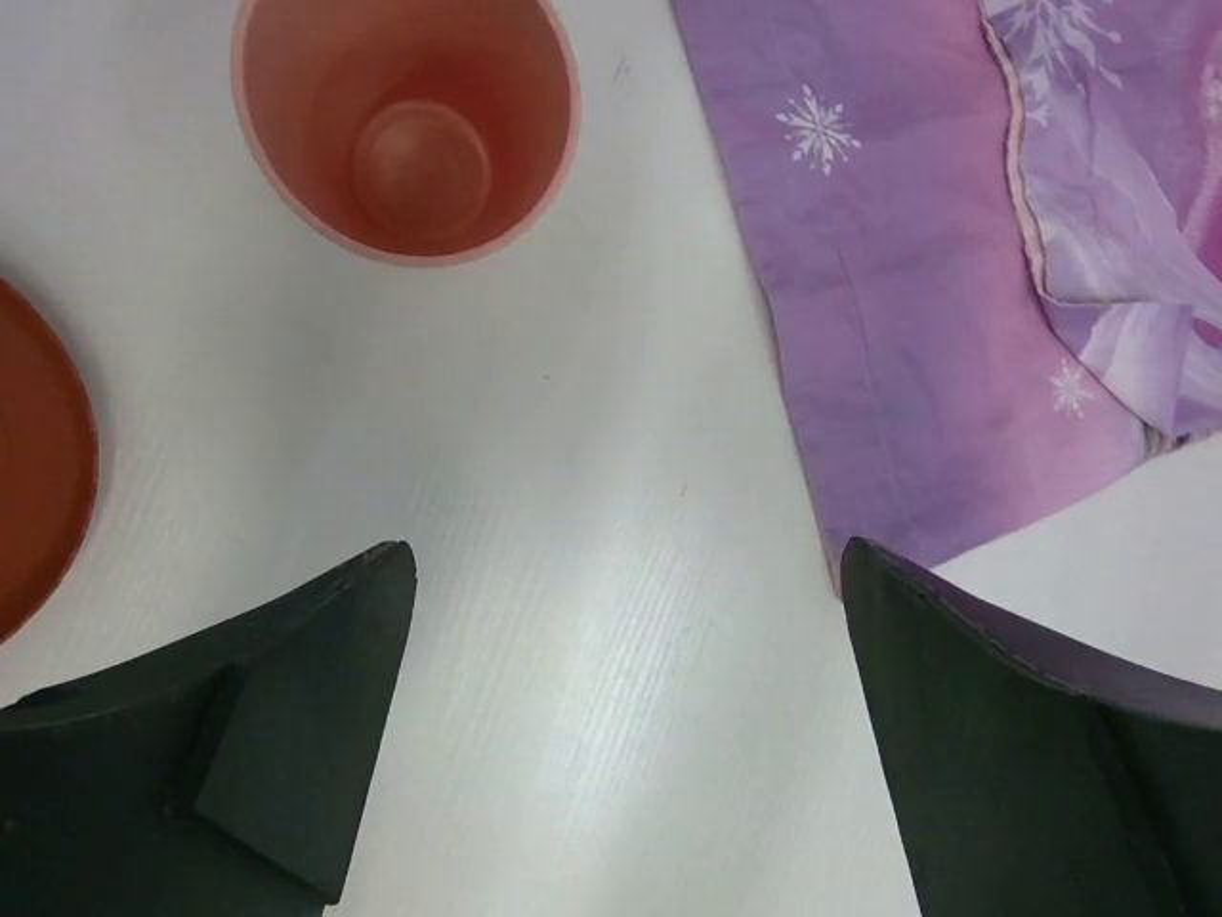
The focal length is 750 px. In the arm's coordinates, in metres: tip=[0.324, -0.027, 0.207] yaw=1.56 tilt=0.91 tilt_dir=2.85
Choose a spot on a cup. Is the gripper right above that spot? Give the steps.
Cup: pixel (409, 123)
Spot straight below the gripper: (486, 499)
Gap right in the image ≈ -0.033 m
Gap up in the image ≈ 0.161 m
Image right, in the arm's axes = (cos(yaw), sin(yaw)) = (cos(1.56), sin(1.56)) = (0.011, 1.000)
Image up, in the arm's axes = (-sin(yaw), cos(yaw)) = (-1.000, 0.011)
Move = gap right · image right + gap up · image up = -0.033 · (0.011, 1.000) + 0.161 · (-1.000, 0.011) = (-0.161, -0.031) m
Goal = tip + move = (0.324, -0.027) + (-0.161, -0.031) = (0.163, -0.058) m
Distance to move = √((-0.161)² + (-0.031)²) = 0.164 m
Lined up (within 0.02 m)? 0.164 ≥ 0.02, so no
